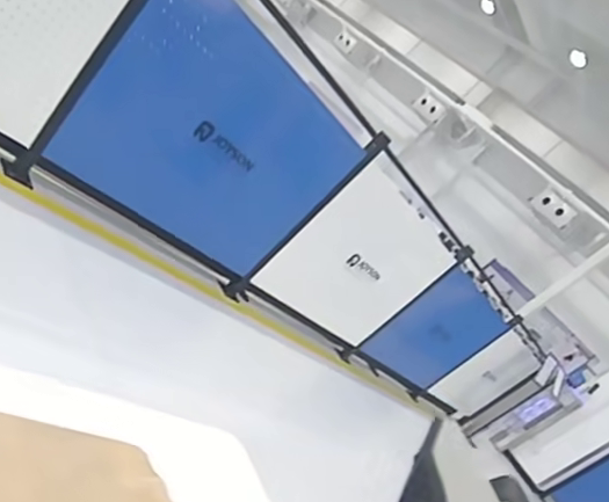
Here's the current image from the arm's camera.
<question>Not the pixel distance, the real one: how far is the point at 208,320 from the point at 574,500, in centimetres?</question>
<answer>442 cm.</answer>
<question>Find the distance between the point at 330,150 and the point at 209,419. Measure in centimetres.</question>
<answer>150 cm.</answer>
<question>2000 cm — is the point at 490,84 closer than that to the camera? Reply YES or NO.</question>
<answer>YES.</answer>
